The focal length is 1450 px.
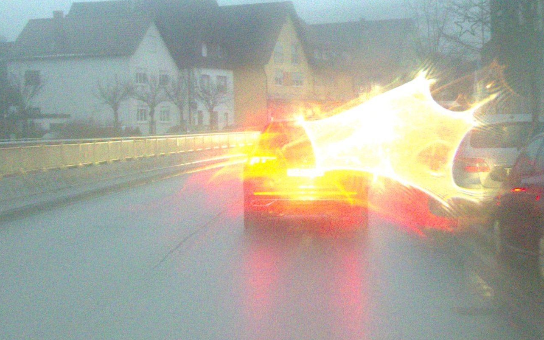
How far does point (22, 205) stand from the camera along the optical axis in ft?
82.1

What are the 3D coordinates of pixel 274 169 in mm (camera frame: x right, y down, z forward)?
(31, -8, 20032)

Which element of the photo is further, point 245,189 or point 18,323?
point 245,189

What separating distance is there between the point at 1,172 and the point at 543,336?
16.5 m

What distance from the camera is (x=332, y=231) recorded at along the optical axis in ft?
65.4

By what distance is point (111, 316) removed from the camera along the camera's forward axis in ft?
39.2

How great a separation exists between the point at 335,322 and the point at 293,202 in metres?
8.49

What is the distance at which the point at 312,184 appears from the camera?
65.7 ft

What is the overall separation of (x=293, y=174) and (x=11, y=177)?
314 inches

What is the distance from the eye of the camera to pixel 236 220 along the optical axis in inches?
787

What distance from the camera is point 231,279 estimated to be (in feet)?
46.1

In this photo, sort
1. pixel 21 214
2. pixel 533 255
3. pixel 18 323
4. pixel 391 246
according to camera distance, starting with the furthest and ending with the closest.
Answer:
pixel 21 214, pixel 391 246, pixel 533 255, pixel 18 323

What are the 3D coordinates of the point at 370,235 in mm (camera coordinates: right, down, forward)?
(1347, 895, 19958)

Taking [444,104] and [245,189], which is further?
[444,104]

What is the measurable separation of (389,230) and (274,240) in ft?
5.25

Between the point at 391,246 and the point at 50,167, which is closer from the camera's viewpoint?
the point at 391,246

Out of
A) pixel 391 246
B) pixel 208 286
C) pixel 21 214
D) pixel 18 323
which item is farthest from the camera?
pixel 21 214

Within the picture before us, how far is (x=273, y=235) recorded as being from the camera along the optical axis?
1996 cm

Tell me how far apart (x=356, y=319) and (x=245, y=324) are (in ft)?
3.03

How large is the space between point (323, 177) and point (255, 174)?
93 cm

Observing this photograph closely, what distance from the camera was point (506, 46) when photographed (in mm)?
17898

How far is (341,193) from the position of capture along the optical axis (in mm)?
19951

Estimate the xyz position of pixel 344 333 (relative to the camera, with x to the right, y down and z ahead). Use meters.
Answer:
(0.54, 1.22, 10.90)
